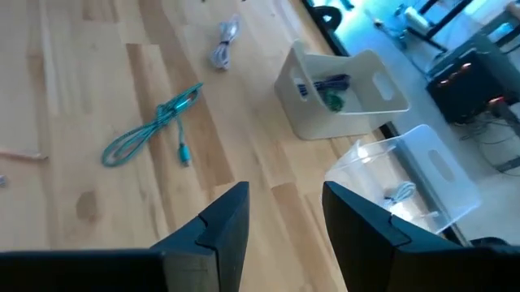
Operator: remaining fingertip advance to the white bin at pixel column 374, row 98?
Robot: Approx. 38.5 centimetres.
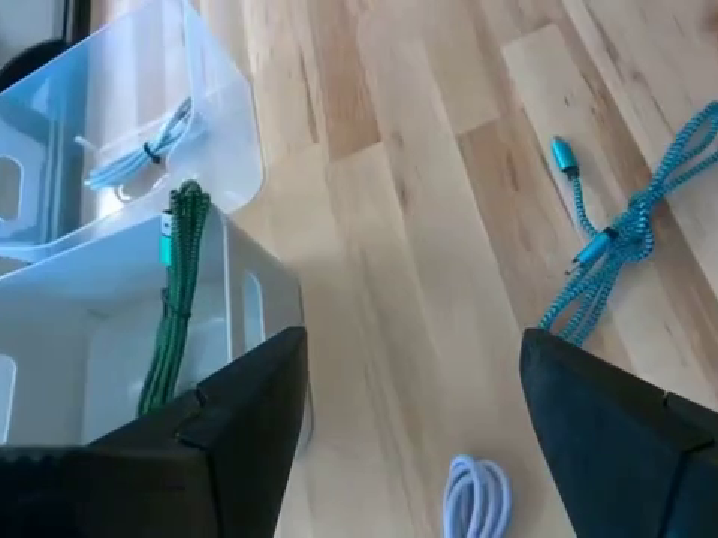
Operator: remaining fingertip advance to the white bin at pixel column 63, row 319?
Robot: Approx. 20.3 centimetres.
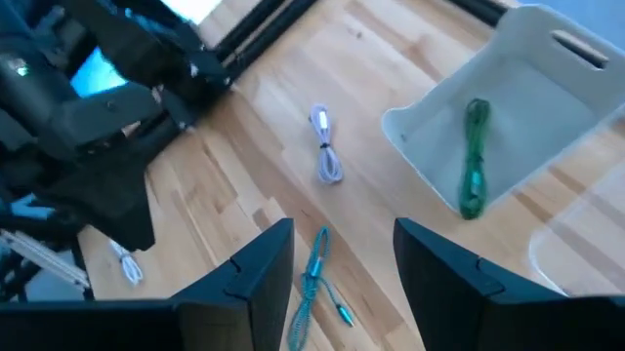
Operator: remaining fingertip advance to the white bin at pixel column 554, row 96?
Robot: Approx. 25.9 centimetres.
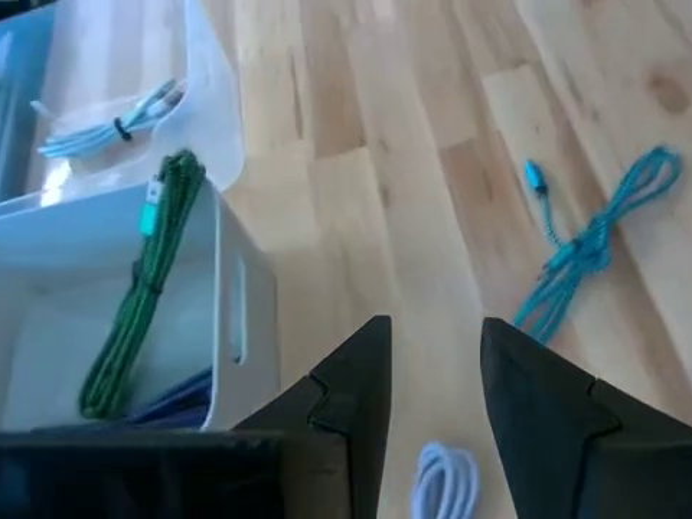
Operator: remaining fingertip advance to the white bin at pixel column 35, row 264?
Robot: Approx. 16.7 centimetres.
